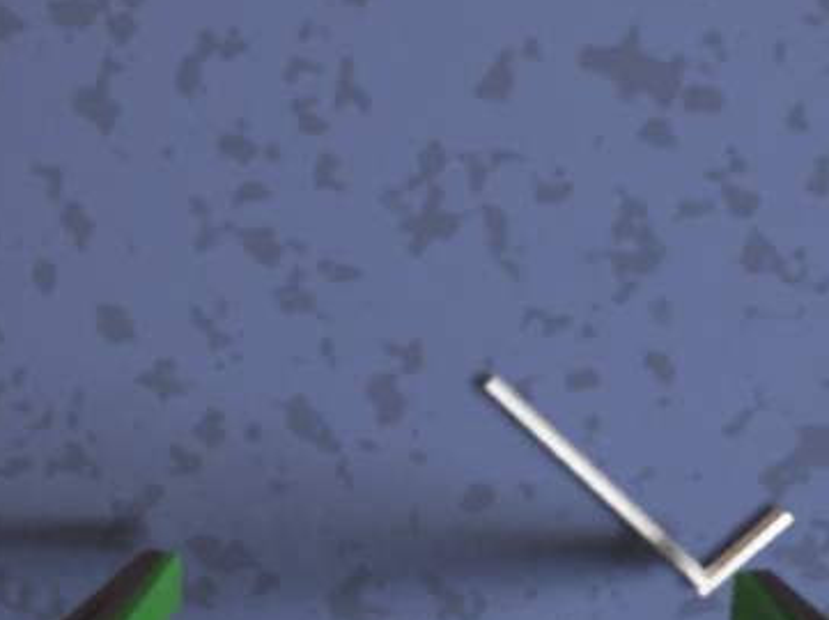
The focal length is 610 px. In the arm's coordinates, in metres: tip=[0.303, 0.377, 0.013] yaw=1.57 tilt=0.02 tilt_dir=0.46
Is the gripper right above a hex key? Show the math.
Hex key: pixel (628, 508)
Spot straight below the gripper: (451, 542)
Gap right in the picture ≈ 0.030 m
Gap up in the picture ≈ 0.008 m
Picture right, in the arm's axes = (cos(yaw), sin(yaw)) = (cos(1.57), sin(1.57)) = (0.001, 1.000)
Picture up, in the arm's axes = (-sin(yaw), cos(yaw)) = (-1.000, 0.001)
Move = gap right * picture right + gap up * picture up = 0.030 * (0.001, 1.000) + 0.008 * (-1.000, 0.001) = (-0.008, 0.030) m
New position = tip + move = (0.303, 0.377) + (-0.008, 0.030) = (0.295, 0.407) m
Length of the move = sqrt((-0.008)^2 + 0.030^2) = 0.031 m
Lined up (within 0.02 m)? 0.031 >= 0.02, so no
